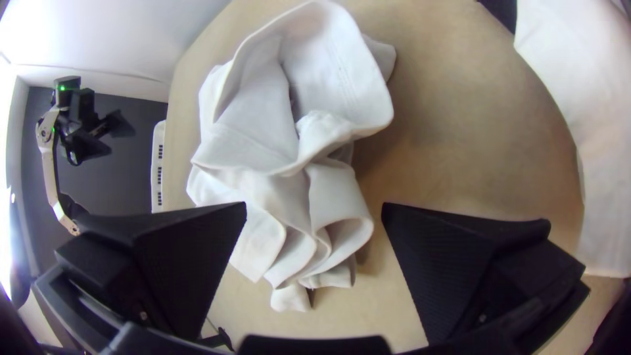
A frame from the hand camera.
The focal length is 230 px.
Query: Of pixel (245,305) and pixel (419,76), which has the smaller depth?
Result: pixel (419,76)
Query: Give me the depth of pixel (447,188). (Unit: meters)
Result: 0.117 m
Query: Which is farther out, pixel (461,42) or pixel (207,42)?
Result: pixel (207,42)
